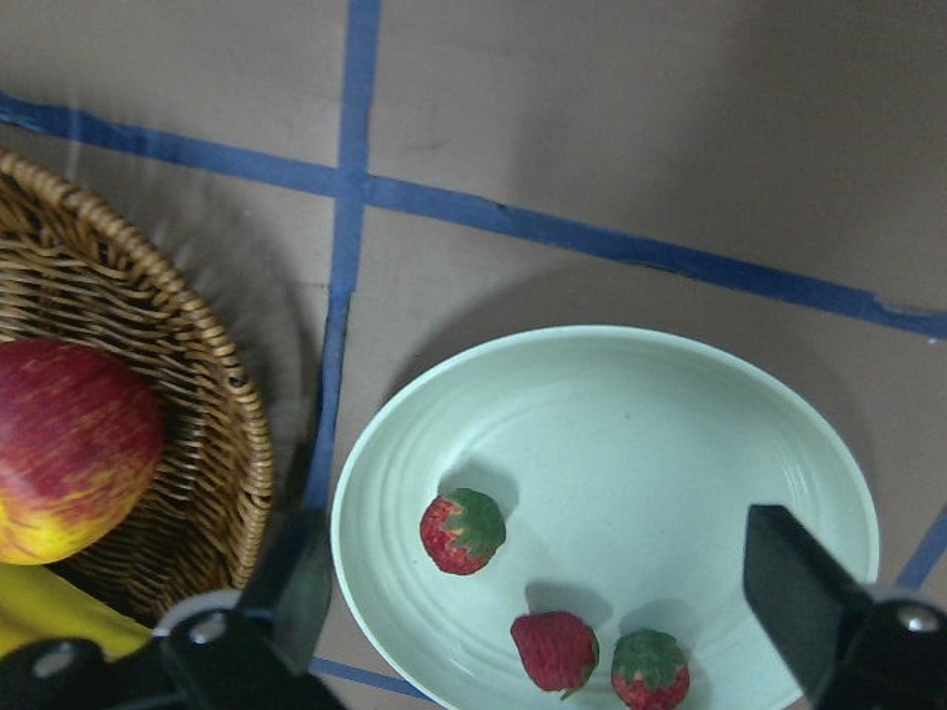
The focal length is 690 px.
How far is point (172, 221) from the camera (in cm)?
24.0
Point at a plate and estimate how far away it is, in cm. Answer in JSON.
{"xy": [623, 444], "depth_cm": 24.8}
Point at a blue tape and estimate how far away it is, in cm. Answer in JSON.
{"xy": [925, 550], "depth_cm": 26.2}
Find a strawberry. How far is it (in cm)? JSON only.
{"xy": [462, 524], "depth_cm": 24.9}
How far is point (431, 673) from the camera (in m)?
0.293
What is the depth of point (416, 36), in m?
0.205
